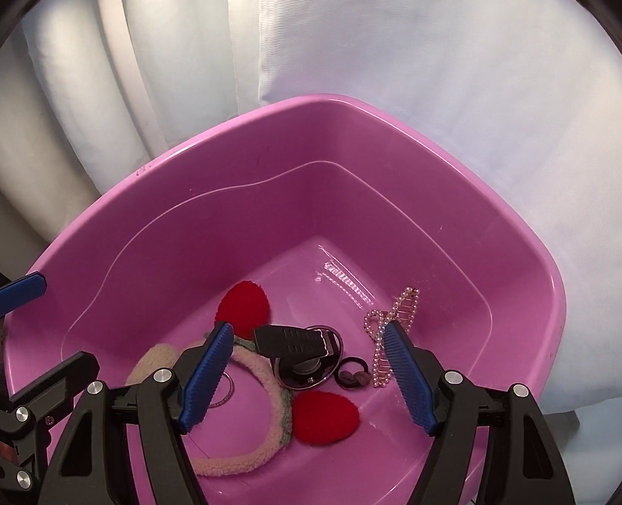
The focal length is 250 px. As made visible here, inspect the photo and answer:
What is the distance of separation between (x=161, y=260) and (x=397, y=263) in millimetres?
219

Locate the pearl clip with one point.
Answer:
[390, 318]

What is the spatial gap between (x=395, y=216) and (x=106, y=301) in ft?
0.879

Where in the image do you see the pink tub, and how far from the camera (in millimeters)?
(513, 249), 129 millimeters

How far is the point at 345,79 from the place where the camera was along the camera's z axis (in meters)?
0.172

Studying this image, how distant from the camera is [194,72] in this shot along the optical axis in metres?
0.268

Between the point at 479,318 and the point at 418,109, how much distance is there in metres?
0.177

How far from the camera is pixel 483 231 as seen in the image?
5.77 inches

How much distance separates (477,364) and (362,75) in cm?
23.3

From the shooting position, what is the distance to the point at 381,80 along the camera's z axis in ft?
0.537

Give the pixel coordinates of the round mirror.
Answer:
(306, 377)

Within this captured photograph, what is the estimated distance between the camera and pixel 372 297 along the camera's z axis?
0.291 m

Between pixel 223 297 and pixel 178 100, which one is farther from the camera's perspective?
pixel 178 100

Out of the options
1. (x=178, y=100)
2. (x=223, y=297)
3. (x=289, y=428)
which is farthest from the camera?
(x=178, y=100)

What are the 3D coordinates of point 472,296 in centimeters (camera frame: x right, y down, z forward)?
(13.2, 3.4, 17.5)

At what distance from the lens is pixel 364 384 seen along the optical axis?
0.233 meters

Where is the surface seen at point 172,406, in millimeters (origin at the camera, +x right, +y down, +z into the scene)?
(-43, 47, 59)

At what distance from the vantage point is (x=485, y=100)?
0.124 metres

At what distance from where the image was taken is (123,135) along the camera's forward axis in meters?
0.274
